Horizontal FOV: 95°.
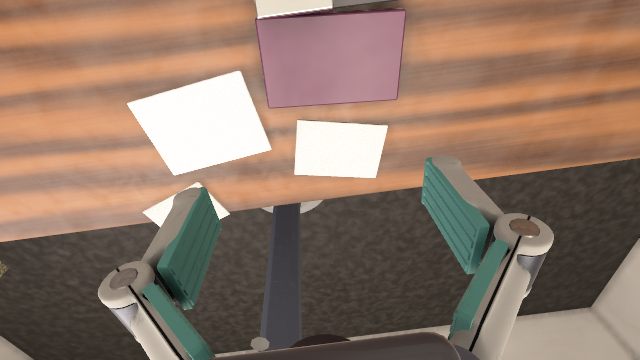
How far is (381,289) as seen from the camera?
1722 mm

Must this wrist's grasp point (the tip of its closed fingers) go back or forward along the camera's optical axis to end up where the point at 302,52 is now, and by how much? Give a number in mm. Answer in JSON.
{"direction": "forward", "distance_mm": 129}

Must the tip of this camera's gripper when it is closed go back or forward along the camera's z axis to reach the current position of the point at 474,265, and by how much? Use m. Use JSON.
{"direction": "back", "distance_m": 0.033}

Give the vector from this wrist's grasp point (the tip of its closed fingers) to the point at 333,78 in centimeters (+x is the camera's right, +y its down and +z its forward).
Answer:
(1.4, -10.2, 14.4)

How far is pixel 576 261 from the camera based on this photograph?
5.543 feet

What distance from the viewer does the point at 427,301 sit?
1.820m

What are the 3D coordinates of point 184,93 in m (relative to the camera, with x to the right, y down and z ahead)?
(-0.133, -0.085, 0.291)

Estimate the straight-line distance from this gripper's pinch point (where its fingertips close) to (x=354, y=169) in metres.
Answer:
0.223

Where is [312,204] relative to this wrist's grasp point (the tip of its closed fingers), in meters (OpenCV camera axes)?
(-0.032, 0.099, 1.138)

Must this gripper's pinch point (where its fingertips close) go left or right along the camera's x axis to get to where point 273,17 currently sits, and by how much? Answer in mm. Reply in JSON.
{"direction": "left", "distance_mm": 35}

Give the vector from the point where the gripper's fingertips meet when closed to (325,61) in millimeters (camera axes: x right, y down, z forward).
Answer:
(6, -115, 135)

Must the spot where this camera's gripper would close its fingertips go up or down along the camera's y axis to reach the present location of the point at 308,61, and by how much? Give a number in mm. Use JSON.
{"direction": "up", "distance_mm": 114}

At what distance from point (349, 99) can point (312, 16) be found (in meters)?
0.081

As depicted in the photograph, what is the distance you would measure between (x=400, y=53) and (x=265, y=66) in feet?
0.408

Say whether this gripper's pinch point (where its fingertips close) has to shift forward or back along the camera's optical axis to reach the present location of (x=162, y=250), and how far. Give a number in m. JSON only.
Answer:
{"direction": "back", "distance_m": 0.036}

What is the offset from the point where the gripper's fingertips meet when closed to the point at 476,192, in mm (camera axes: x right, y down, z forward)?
(56, -2, -31)

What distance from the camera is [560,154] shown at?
36.4 cm

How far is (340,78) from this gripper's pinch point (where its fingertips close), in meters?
0.178

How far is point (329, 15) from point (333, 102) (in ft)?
0.249

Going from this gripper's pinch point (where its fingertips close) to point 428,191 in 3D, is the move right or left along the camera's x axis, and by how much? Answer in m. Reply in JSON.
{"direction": "right", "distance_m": 0.048}
